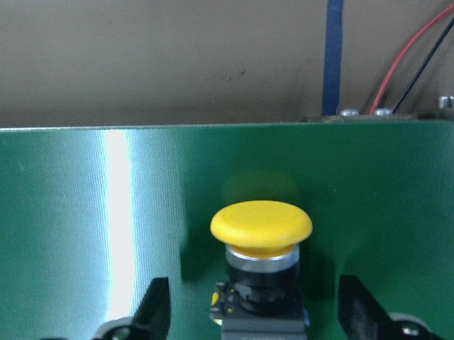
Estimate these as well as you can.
how long is the thing, the yellow button at (259, 227)
In centimeters, please. Tell me briefly.
Maybe 4 cm.
